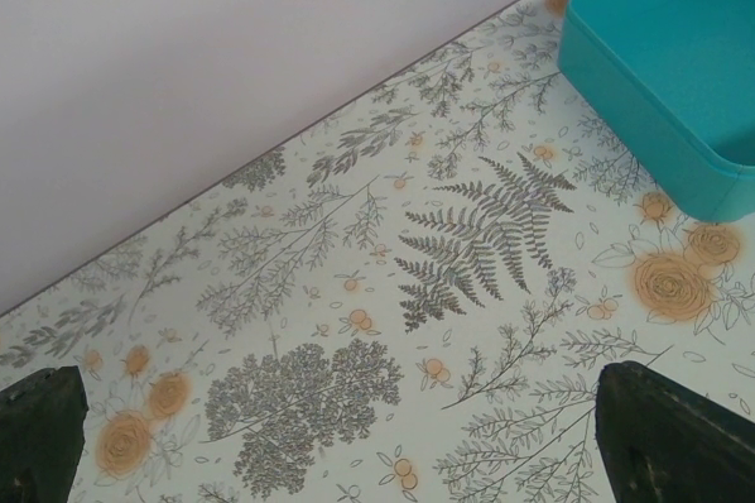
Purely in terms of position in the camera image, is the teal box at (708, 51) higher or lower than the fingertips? higher
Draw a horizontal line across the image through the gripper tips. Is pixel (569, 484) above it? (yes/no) no
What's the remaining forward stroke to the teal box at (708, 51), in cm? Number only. 35.0
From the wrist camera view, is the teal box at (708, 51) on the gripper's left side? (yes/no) no
